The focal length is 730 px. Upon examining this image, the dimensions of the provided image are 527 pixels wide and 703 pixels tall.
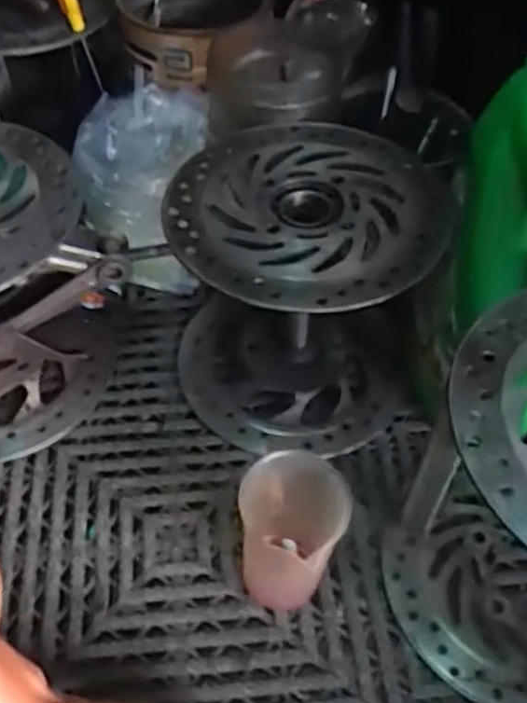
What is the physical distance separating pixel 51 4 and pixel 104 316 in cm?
31.7

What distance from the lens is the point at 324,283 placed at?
502 millimetres

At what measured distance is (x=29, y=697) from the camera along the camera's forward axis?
423 mm

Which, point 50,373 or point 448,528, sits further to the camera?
point 50,373

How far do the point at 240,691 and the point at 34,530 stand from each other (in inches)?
8.04

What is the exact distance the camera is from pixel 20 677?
0.426 m

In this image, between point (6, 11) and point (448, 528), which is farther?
point (6, 11)

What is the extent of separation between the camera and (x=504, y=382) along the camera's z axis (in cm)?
41.2

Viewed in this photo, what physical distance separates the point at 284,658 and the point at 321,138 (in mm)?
419

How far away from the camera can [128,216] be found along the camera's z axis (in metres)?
0.674

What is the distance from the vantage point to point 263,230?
0.539 meters

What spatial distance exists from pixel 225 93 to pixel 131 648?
481 mm

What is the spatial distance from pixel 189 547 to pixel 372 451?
0.182 m

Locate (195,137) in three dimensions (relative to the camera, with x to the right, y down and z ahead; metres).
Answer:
(-0.065, -0.205, 0.691)

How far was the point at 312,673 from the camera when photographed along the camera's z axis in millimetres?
530

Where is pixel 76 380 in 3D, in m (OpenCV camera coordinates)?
(-0.175, 0.027, 0.684)

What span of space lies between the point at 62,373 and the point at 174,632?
0.265 metres

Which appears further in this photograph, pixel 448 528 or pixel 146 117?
pixel 146 117

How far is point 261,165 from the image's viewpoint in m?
0.580

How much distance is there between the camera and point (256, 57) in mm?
724

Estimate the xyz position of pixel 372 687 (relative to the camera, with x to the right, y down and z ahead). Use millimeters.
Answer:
(78, 239, 526)
